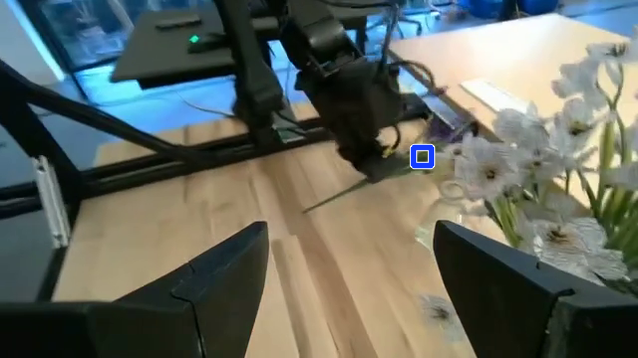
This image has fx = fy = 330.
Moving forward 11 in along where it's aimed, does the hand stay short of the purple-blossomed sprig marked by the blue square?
Yes

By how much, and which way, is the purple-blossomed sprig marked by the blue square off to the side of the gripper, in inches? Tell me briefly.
Estimate: 4.9 in to the right.

